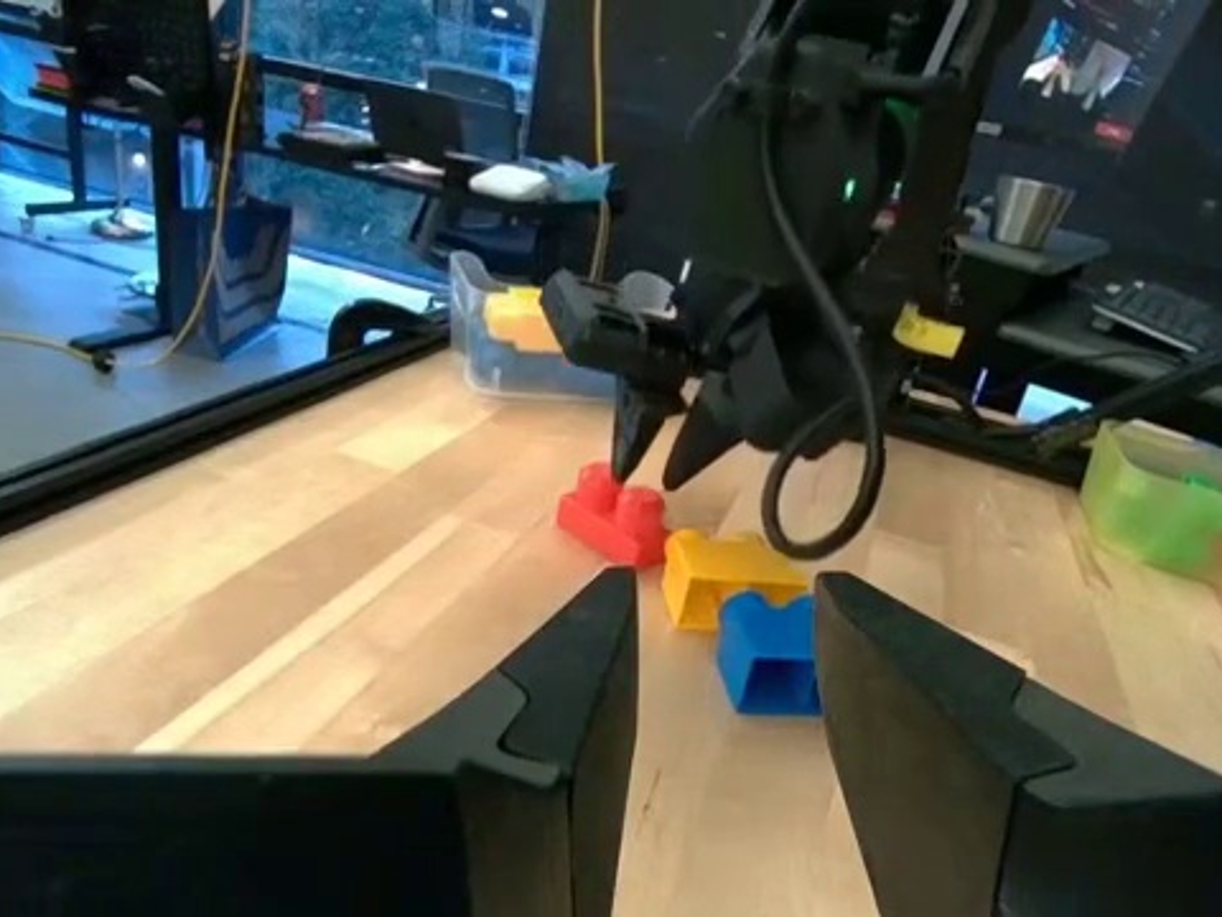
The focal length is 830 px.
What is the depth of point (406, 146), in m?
2.327
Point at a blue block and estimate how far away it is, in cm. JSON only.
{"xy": [767, 635], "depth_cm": 36.7}
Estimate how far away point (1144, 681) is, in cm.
44.9
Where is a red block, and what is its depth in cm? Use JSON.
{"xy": [609, 513], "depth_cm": 46.7}
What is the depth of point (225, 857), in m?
0.036
